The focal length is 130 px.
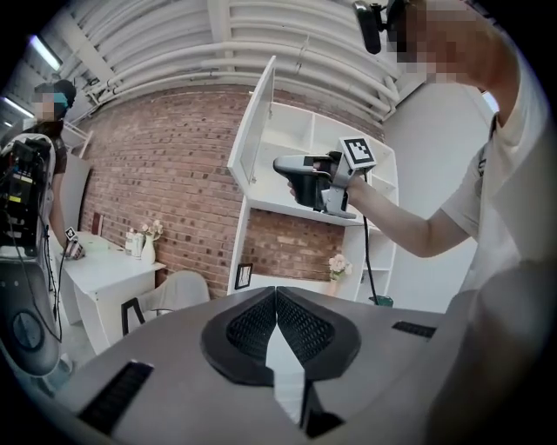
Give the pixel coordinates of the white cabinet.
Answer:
(305,142)

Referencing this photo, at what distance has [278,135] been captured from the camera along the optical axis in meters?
0.87

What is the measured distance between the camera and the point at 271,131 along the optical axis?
0.87 m

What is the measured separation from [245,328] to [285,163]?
24.3cm

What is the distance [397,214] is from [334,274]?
657mm

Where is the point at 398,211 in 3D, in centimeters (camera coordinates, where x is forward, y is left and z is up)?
(21.7, -25.2, 2.3)

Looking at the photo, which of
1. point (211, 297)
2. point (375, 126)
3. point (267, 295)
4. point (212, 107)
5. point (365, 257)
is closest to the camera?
point (267, 295)

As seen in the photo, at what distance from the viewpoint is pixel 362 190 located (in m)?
0.23

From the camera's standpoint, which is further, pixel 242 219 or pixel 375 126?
pixel 375 126

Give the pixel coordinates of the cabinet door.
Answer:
(260,121)

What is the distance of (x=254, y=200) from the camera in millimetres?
611

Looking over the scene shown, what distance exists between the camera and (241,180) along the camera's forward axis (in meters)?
0.41

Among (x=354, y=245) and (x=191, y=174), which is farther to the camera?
(x=191, y=174)

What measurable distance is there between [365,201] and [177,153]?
128.3 centimetres

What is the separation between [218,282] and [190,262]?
25.1 cm

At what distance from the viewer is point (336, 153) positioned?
0.672 feet

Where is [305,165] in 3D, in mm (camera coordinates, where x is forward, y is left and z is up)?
(220, -51, 102)

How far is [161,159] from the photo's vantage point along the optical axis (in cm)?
82.5

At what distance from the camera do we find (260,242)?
35.25 inches
